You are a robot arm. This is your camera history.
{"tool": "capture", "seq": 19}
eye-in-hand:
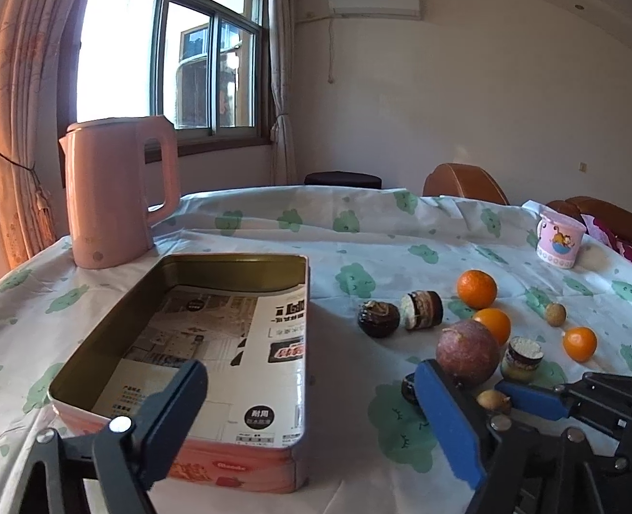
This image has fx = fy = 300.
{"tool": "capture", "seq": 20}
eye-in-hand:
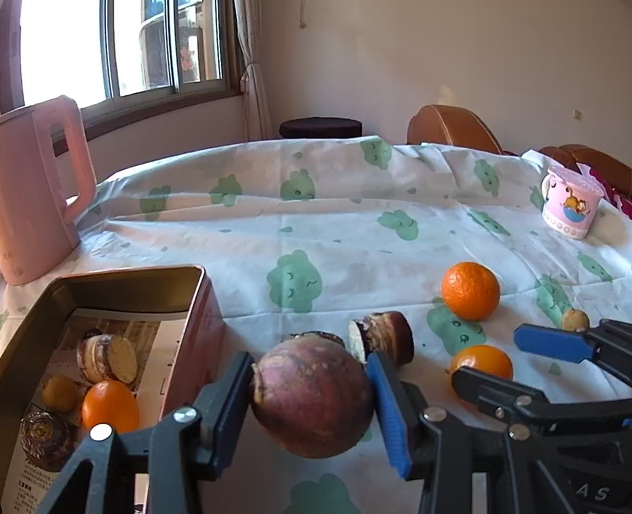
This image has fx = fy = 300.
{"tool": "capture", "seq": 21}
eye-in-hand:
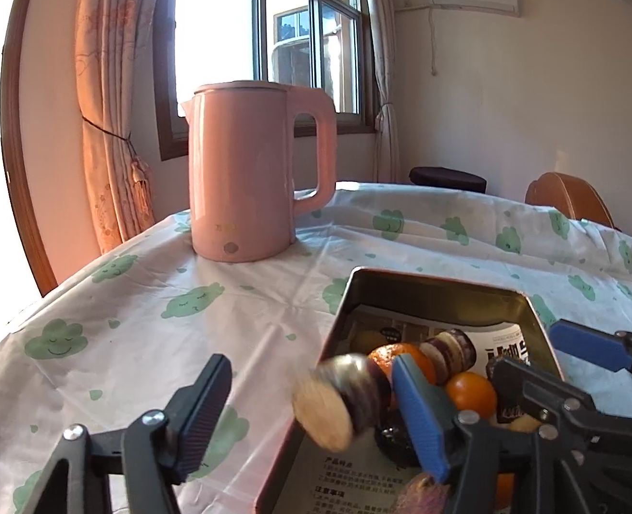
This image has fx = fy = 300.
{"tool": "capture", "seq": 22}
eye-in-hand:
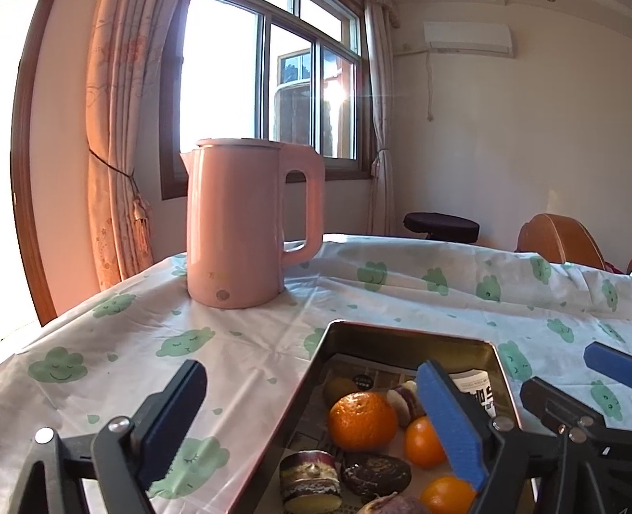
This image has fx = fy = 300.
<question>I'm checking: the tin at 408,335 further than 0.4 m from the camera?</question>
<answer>nope</answer>
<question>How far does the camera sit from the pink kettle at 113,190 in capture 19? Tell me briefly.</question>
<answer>Estimated at 0.334 m.</answer>
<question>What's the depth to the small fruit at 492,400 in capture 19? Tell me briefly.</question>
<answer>Looks like 0.138 m.</answer>
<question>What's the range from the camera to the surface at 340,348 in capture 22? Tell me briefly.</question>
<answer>Its depth is about 0.261 m.</answer>
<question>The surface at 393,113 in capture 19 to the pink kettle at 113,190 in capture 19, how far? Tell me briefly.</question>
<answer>2.443 m</answer>
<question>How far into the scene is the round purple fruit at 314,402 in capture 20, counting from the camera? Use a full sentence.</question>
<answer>The camera is 0.083 m from the round purple fruit at 314,402 in capture 20.</answer>
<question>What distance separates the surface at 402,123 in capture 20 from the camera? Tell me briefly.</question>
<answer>Roughly 2.187 m from the viewpoint.</answer>
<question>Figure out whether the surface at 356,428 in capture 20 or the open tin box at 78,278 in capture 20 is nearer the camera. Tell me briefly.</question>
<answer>The nearer one is the surface at 356,428 in capture 20.</answer>
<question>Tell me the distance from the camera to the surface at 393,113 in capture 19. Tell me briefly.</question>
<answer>I'd estimate 2.272 m.</answer>
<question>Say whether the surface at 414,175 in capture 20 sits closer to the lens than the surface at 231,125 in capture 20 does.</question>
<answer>yep</answer>
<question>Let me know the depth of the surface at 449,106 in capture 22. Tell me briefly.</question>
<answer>2.135 m, roughly.</answer>
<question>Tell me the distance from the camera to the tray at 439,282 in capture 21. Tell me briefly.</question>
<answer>Its depth is about 0.218 m.</answer>
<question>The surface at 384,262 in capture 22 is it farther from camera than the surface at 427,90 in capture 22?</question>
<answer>nope</answer>
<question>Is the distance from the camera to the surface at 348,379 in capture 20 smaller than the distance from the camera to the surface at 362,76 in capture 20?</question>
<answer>yep</answer>
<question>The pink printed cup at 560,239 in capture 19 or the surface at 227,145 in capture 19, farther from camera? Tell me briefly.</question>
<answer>The surface at 227,145 in capture 19 sits farther back.</answer>
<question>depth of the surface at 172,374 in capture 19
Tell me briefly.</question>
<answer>Roughly 0.184 m from the viewpoint.</answer>
